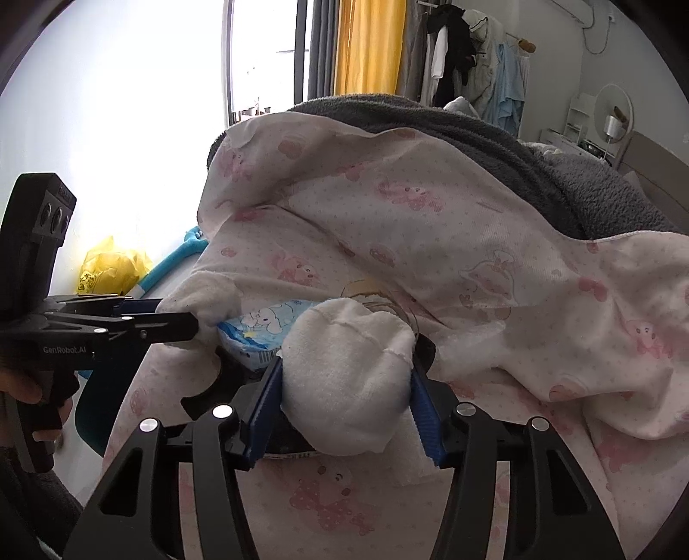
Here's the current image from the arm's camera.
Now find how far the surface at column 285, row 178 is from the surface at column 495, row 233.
24.9 cm

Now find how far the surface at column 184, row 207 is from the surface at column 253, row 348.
152.9 cm

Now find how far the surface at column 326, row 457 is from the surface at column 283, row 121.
31.8 cm

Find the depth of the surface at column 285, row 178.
30.8 cm

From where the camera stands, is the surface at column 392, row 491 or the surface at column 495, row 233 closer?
the surface at column 392, row 491

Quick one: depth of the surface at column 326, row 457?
13.3 cm

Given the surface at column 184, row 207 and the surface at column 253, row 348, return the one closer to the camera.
the surface at column 253, row 348

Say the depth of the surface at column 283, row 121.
25.1 cm

